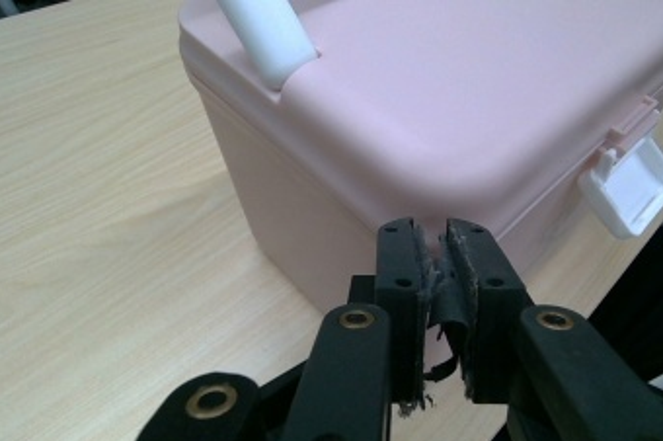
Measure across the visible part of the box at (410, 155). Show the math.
Physical size ≈ 19.5 cm
Opposite edges: (223, 155), (662, 155)
Size in the image = 662 - 223 = 439 px
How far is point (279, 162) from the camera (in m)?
0.154
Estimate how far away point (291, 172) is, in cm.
15.2
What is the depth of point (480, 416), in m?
0.216
